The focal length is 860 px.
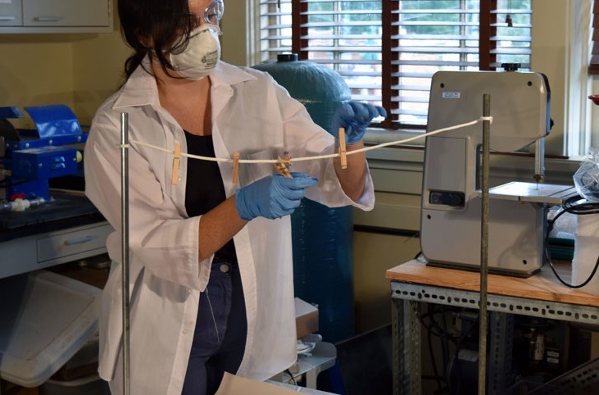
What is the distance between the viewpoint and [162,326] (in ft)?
5.38

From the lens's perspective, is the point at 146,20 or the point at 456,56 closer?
the point at 146,20

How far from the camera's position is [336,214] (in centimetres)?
301

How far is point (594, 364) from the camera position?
241 cm

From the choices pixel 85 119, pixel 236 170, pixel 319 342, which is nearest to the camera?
pixel 236 170

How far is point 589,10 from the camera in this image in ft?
9.00

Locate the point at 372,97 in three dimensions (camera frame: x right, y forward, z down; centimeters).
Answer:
(28, 325, -38)

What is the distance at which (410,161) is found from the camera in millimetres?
3086

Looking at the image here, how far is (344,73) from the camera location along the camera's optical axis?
329 cm

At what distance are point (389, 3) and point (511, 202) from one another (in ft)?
3.76

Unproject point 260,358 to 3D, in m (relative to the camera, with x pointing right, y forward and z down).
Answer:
(-0.08, 1.75, 0.33)

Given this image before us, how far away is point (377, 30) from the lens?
10.5 feet

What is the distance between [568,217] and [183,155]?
1.43 meters

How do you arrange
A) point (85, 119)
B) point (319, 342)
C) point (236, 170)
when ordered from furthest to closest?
1. point (85, 119)
2. point (319, 342)
3. point (236, 170)

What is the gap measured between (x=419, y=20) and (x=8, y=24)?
153cm

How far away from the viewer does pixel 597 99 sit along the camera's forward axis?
87.6 inches

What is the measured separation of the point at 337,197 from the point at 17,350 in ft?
4.79

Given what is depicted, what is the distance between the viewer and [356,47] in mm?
3242

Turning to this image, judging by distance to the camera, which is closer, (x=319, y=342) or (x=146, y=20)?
(x=146, y=20)

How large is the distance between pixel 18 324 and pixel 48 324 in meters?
0.13

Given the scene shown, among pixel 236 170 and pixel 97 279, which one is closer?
pixel 236 170

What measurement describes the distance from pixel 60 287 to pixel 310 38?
1338 mm

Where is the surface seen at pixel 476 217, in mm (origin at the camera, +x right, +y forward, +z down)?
(470, 2288, 53)
